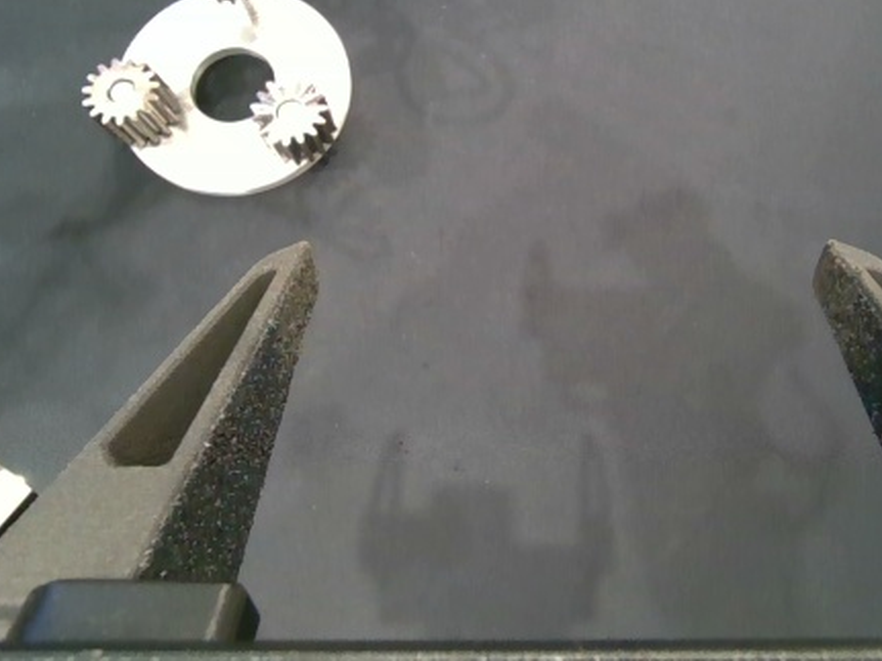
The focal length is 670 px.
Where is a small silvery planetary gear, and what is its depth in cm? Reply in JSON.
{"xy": [129, 99], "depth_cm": 36.5}
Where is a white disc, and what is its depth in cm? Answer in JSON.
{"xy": [215, 158], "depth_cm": 38.3}
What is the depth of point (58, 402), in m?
0.356
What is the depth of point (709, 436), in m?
0.366
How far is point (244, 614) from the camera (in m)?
0.065
